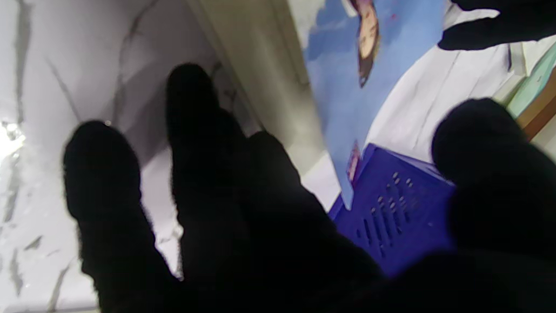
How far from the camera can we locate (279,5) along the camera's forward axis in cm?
12.7

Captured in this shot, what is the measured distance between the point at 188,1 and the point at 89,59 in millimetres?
39

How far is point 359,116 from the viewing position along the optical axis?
0.200m

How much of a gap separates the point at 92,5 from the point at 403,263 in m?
0.243

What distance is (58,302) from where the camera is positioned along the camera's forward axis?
0.125 m

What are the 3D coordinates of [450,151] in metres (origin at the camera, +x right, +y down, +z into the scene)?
(0.047, -0.001, 0.083)

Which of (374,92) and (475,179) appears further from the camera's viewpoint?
(374,92)

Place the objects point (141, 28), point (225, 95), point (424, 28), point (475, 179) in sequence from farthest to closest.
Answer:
point (424, 28) > point (225, 95) > point (141, 28) > point (475, 179)

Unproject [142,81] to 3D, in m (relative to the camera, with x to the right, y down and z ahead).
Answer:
(-0.050, -0.028, 0.106)

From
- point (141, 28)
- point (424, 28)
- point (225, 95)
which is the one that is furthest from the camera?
point (424, 28)

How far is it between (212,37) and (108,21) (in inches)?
1.48

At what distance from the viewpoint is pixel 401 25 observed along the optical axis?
0.184m

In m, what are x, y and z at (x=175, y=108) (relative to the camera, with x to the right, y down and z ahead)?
(-0.036, -0.017, 0.102)

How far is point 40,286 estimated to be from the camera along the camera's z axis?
0.383 feet

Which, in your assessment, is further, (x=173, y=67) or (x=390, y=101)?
(x=390, y=101)

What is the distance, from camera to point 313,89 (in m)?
0.159

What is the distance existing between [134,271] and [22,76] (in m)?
0.067

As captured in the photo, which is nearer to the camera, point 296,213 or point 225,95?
point 296,213

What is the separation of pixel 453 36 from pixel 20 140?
253 mm

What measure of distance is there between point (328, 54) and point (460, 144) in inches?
3.68

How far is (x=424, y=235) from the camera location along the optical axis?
22.1 centimetres

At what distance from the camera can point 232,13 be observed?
0.379ft

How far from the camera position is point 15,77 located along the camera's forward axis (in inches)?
3.22
